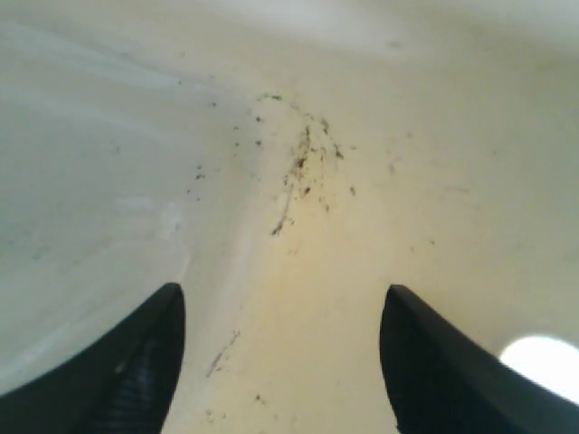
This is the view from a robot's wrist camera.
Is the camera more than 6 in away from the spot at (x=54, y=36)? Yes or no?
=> no
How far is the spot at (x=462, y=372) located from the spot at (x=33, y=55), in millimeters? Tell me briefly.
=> The spot at (x=462, y=372) and the spot at (x=33, y=55) are 112 mm apart.
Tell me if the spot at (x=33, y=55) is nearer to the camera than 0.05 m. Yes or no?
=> no
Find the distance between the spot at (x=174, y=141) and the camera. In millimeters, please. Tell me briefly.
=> The spot at (x=174, y=141) is at a depth of 130 mm.
